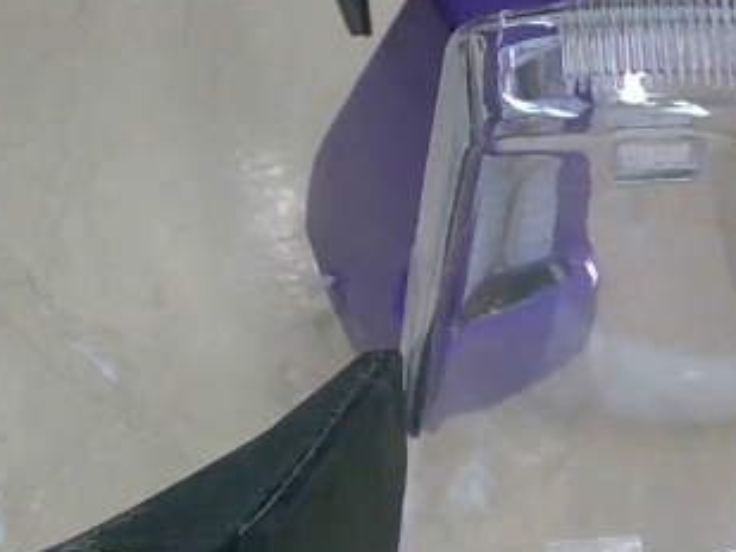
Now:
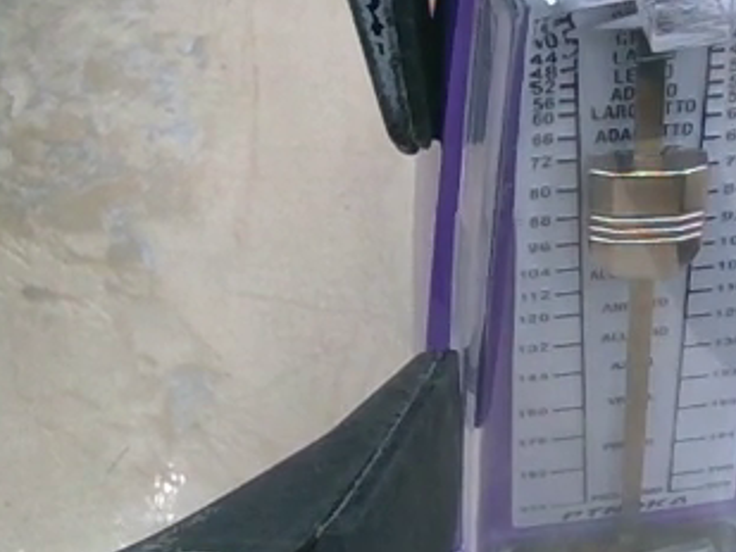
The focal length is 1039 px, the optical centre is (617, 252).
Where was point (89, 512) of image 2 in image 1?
out of view
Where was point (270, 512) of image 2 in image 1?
on the gripper
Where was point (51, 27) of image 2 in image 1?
out of view
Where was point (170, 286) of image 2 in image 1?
out of view
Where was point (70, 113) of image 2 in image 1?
out of view
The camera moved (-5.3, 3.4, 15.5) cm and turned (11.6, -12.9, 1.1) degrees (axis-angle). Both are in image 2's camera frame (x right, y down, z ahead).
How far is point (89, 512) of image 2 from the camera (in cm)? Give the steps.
Same point in image 1: out of view, so can't triangulate
Estimated depth ~ 26.8 cm
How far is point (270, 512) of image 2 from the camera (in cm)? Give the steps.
Same point in image 1: it moves with the camera, so can't triangulate
Estimated depth ~ 8.8 cm
